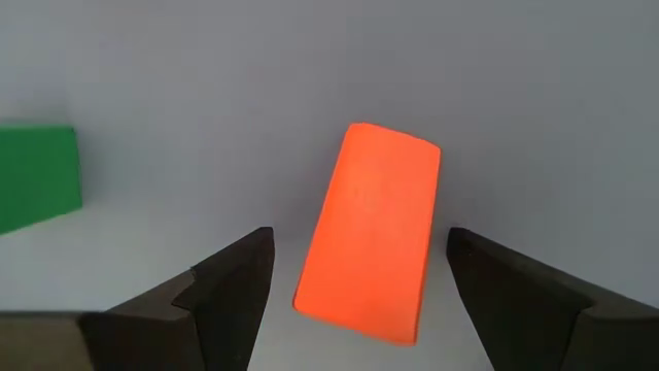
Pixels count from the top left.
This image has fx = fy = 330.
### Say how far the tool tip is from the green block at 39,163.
0.104m.

